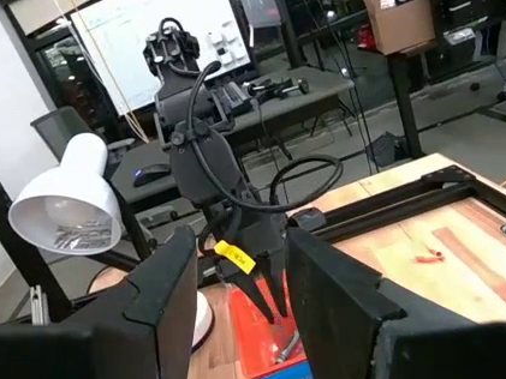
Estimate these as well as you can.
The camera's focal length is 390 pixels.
Could you tell me the side and height adjustment to line the gripper up with the orange basket @ (263, 338) (cm)? A rough figure will do.
Answer: Aiming the tool tip at the orange basket @ (263, 338) without moving forward requires 6 centimetres right and 31 centimetres down.
quick check: the white lamp @ (65, 211) left or right of the tool tip
Answer: With the gripper as reference, the white lamp @ (65, 211) sits to the left.
The orange basket @ (263, 338) — depth (cm)? A rough figure will do.
Answer: The depth of the orange basket @ (263, 338) is 49 centimetres.
